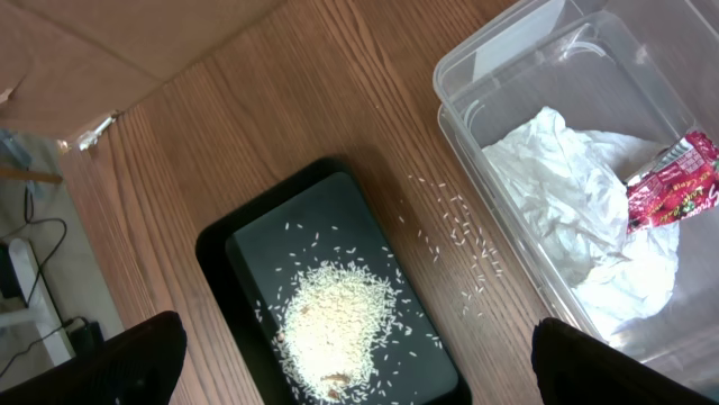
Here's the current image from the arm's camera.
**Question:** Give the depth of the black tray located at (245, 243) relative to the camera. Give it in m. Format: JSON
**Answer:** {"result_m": 0.409}

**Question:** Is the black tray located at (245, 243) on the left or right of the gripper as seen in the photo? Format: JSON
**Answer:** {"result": "left"}

